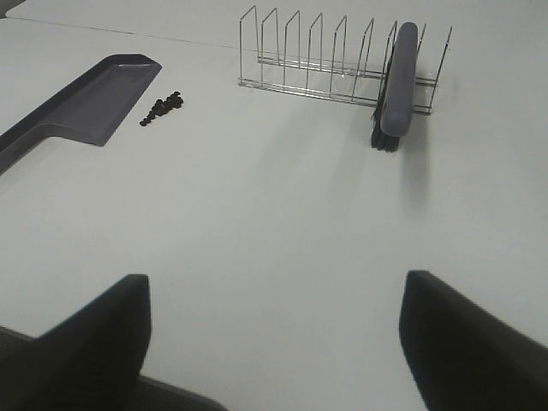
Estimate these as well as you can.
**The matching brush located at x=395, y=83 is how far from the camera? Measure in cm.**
44.1 cm

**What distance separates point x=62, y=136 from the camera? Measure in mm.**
583 mm

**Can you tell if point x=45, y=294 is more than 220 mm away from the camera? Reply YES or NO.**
YES

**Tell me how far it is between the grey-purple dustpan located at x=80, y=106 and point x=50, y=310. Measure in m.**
0.336 m

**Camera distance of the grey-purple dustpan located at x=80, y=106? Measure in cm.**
63.1 cm

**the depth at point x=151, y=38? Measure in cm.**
78.7 cm

